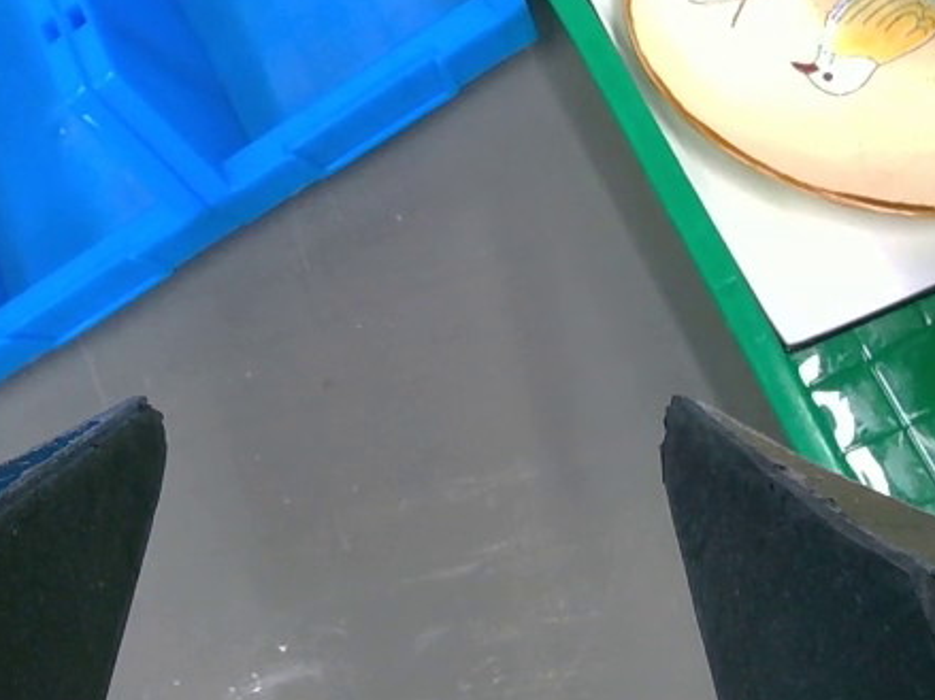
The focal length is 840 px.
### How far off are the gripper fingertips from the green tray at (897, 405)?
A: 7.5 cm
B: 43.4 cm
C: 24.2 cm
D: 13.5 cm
C: 24.2 cm

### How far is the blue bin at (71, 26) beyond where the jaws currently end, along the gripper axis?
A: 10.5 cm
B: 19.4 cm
B: 19.4 cm

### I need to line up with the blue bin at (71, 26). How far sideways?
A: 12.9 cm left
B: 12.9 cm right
A: 12.9 cm left

